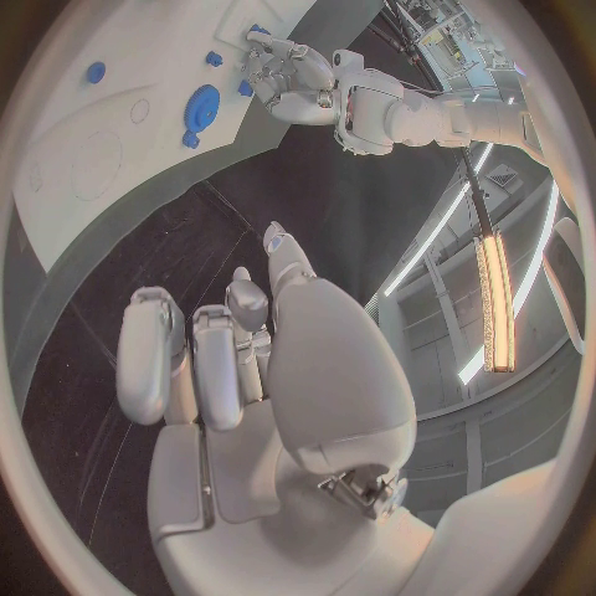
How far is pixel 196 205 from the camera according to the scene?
77.9 centimetres

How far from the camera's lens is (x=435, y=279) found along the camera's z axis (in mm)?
2108

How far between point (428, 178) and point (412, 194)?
0.18 m

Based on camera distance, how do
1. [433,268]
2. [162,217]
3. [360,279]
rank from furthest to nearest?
[433,268]
[360,279]
[162,217]

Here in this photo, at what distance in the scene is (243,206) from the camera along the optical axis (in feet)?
3.20

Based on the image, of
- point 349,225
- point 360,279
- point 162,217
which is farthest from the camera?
point 360,279

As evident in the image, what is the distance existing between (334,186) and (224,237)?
0.71m

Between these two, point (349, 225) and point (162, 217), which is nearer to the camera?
point (162, 217)

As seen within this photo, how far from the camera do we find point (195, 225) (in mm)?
769

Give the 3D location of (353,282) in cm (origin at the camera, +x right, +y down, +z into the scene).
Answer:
(50.8, -10.0, 133.3)

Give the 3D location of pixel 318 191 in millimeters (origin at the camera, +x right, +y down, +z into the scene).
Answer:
(166, -530, 963)

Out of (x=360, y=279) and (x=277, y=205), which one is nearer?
(x=277, y=205)

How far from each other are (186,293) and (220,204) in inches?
18.24

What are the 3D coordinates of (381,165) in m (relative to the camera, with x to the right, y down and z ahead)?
(0.581, -0.683, 0.865)

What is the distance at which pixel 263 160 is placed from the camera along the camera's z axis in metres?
0.85

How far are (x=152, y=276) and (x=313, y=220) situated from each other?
966mm

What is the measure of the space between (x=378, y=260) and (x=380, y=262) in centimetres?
3.2

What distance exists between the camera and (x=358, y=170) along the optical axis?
2.921ft

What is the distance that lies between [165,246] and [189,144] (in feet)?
2.16

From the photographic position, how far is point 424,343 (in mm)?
2210

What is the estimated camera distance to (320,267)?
4.060ft

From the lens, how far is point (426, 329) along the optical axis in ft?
7.30

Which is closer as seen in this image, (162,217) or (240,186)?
(162,217)
